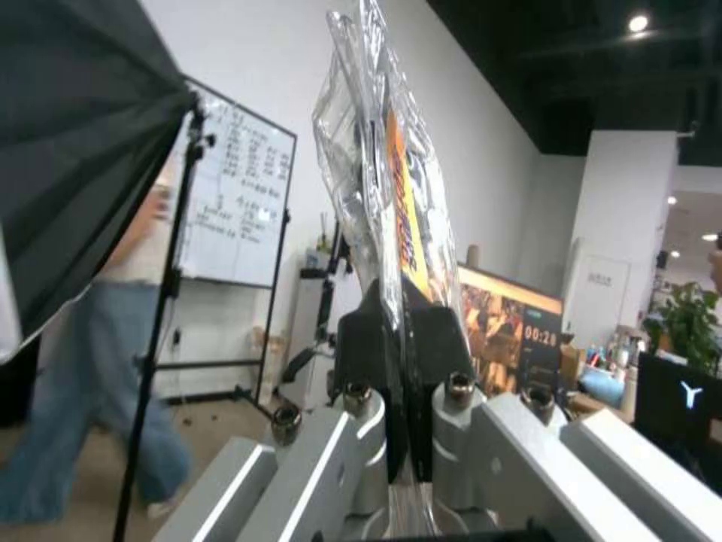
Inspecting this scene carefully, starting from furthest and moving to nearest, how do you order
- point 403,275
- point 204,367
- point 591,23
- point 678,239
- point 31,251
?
point 678,239, point 591,23, point 204,367, point 31,251, point 403,275

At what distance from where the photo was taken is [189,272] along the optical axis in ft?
7.107

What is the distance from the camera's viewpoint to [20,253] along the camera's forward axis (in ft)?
1.838

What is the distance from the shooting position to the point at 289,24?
95.24 inches

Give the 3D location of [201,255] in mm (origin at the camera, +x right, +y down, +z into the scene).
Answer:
(-955, -84, 2198)

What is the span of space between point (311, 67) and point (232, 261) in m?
1.167

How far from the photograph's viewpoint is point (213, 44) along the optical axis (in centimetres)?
210.2

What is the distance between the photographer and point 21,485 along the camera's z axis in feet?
4.521

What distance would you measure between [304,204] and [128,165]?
200.9cm

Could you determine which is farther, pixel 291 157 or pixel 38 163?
pixel 291 157

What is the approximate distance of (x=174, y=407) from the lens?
7.685 feet

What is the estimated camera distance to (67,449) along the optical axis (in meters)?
1.440

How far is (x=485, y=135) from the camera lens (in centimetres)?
423.7

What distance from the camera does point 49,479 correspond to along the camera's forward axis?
1409 millimetres

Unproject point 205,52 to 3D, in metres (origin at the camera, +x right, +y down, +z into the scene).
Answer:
(-0.886, -0.954, 2.079)

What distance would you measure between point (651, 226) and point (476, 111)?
7.055ft

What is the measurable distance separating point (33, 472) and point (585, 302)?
4.882 meters

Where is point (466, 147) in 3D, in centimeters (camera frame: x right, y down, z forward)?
(117.0, -104.0, 400.6)

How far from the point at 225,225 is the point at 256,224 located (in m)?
0.212

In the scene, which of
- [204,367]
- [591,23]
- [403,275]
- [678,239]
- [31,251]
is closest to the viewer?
[403,275]

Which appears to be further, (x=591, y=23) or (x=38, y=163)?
(x=591, y=23)

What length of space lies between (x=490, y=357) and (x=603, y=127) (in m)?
4.407

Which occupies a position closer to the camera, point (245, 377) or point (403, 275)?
point (403, 275)
